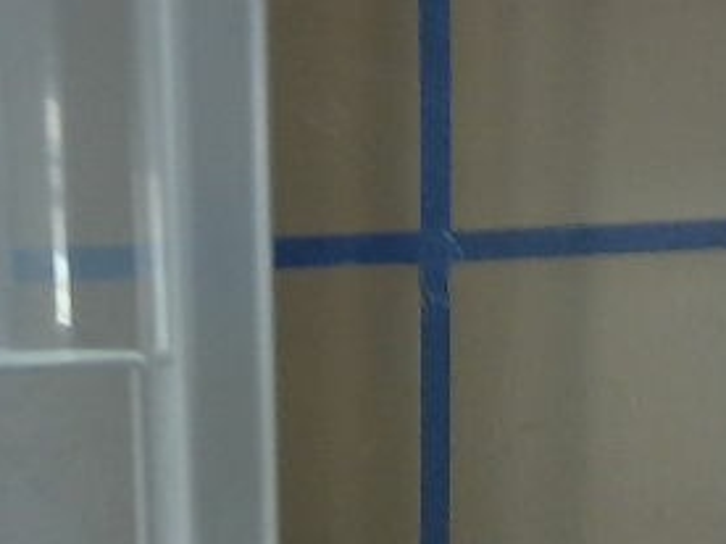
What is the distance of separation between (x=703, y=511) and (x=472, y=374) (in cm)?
10.0

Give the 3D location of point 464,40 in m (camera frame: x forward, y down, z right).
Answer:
(0.366, -0.069, 0.030)

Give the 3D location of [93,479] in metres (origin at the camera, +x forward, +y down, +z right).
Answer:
(0.367, 0.062, -0.081)

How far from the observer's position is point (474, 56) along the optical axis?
1.205ft

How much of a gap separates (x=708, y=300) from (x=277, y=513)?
157mm

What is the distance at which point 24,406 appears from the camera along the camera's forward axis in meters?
0.358

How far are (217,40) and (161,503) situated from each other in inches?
6.98

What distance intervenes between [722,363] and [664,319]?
0.091 feet

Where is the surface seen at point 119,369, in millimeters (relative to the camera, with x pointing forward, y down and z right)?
(362, 29, -72)

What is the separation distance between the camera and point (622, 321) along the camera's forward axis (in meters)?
0.395

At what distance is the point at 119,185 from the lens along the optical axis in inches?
13.86

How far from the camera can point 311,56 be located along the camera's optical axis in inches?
14.04

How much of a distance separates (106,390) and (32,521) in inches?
1.80

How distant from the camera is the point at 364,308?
1.231 ft

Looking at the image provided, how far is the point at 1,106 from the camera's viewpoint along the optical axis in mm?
341

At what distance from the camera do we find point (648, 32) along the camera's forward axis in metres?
0.378

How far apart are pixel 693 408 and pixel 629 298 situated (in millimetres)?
46

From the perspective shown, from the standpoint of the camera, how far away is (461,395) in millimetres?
388
